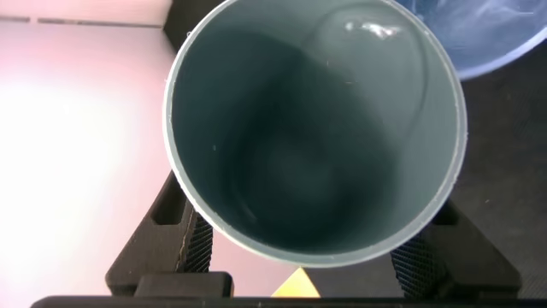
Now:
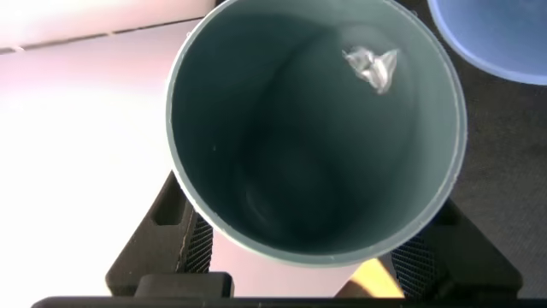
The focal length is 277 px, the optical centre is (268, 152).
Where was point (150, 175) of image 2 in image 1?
[73, 173]
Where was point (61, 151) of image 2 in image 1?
out of view
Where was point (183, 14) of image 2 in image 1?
[133, 18]
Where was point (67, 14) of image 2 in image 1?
out of view
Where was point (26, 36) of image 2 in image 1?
out of view
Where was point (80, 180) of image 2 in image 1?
out of view
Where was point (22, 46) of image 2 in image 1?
out of view
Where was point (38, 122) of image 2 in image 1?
out of view
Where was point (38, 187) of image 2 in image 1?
out of view
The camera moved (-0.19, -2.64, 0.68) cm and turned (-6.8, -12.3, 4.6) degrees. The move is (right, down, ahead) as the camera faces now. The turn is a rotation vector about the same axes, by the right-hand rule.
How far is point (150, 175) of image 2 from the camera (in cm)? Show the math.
Same point in image 1: (73, 173)
Lens distortion: small
With the camera's turn undone = (73, 173) rotated by (6.8, 12.3, -4.6) degrees = (153, 151)
Disparity in y = 151 - 175 = -24 px
Pixels from centre = 151 - 152 = -1 px
Depth = (focal length × move down - pixels from centre × move ahead) / disparity = (277 × (-2.64) - (-1) × 0.68) / (-24) = (-731.28 - (-0.68)) / (-24) = -730.6 / (-24) = 30.4 cm
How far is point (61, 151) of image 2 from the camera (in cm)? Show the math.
Same point in image 1: out of view, so can't triangulate
Depth ≈ 29.3 cm
